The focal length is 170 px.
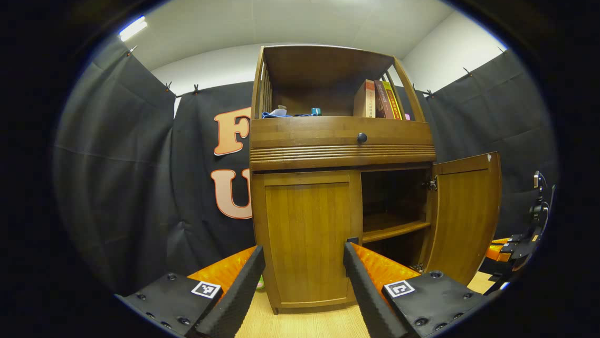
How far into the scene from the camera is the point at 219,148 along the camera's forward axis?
0.916 metres

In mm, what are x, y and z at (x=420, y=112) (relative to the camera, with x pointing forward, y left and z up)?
(472, -440, 238)

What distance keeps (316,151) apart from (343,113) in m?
0.554

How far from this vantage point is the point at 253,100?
1.532ft

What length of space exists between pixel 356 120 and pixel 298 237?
15.44 inches

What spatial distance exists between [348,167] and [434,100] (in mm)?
1404

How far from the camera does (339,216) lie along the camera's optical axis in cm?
41.2

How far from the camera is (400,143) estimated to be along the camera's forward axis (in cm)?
42.7

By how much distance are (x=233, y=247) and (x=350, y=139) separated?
37.63 inches

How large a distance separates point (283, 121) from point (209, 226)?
0.877 metres

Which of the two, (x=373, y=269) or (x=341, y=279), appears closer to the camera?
(x=373, y=269)

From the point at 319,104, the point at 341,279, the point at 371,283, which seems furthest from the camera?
the point at 319,104

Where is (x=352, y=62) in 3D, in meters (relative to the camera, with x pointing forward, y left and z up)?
(0.642, -0.256, 0.596)

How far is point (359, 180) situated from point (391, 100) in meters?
0.486

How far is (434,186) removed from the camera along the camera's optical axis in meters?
0.410

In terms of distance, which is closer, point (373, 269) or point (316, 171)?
point (373, 269)

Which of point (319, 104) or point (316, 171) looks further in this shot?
point (319, 104)

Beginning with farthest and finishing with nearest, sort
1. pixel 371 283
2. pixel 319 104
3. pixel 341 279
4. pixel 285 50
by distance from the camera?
pixel 319 104 → pixel 285 50 → pixel 341 279 → pixel 371 283

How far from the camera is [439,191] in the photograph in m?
0.389

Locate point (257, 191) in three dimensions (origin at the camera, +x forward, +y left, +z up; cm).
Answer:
(40.5, 10.5, -6.3)

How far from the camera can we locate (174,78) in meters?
1.247

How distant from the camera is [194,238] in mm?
811

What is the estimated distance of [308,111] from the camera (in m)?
0.850
